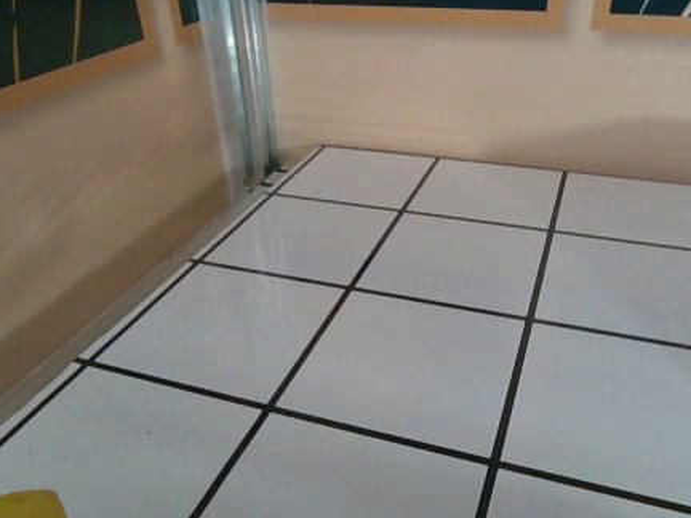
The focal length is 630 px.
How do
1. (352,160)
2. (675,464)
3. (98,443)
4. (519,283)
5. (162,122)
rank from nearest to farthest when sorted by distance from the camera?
(675,464) → (98,443) → (519,283) → (162,122) → (352,160)

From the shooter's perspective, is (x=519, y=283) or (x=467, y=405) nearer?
(x=467, y=405)

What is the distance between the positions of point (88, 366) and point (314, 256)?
0.469 feet

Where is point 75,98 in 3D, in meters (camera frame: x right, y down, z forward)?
(-0.162, -0.096, 0.389)

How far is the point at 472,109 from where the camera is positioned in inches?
19.35

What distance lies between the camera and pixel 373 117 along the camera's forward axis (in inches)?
20.69

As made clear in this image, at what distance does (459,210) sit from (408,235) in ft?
0.166

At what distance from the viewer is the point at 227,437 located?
0.864 ft

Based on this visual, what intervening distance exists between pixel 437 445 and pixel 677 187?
308 millimetres

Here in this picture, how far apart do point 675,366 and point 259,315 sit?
0.206 m

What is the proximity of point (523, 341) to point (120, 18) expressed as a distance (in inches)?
12.63

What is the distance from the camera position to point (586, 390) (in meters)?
0.276

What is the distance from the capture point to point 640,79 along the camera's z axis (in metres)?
0.437

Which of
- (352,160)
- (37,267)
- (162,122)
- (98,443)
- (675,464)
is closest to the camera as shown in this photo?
(675,464)

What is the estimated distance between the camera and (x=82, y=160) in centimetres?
40.0

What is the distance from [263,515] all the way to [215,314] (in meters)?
0.136

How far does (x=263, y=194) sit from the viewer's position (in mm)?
476

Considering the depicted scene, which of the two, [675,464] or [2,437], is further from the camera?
[2,437]

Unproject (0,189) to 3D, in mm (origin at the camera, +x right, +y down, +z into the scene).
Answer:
(-185, -37, 347)

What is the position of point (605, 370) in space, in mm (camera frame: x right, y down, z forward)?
(121, 51, 286)

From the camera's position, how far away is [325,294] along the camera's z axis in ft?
1.152

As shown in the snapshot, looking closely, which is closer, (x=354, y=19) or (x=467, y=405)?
(x=467, y=405)

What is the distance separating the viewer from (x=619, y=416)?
0.856 ft
